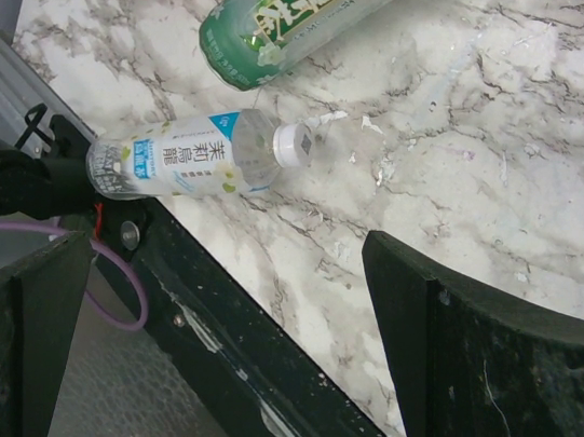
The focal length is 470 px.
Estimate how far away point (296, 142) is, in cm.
31.0
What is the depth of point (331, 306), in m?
0.349
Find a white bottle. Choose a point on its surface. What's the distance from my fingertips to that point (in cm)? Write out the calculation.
Where the fingertips would meet: at (223, 239), depth ≈ 14.9 cm
White bottle: at (220, 153), depth ≈ 32.4 cm
Ahead = object depth - fingertip depth = 32.4 - 14.9 = 17.5 cm
Right of the fingertips ≈ -1.0 cm
Down from the fingertips ≈ -3.7 cm
Distance = √(ahead² + right² + down²) = √(17.5² + (-1.0)² + (-3.7)²) = 17.9 cm
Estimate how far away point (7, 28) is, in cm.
64.8
